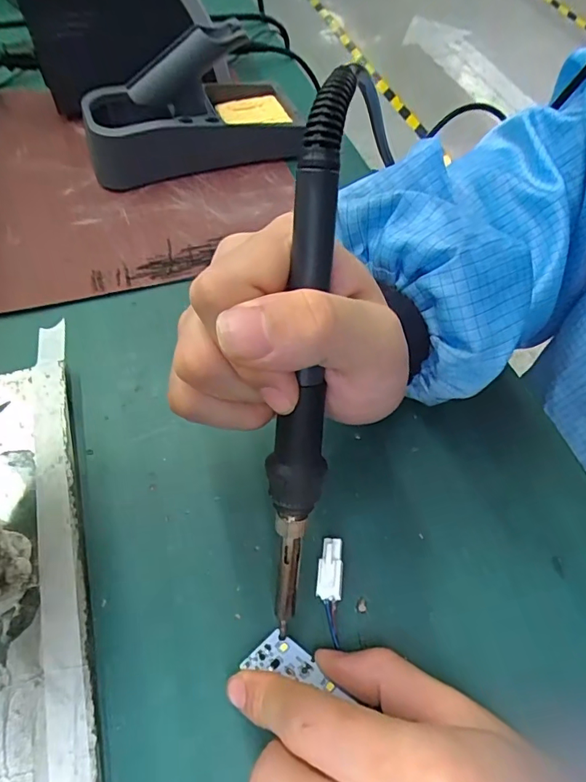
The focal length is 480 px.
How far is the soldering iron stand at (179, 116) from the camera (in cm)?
38.5
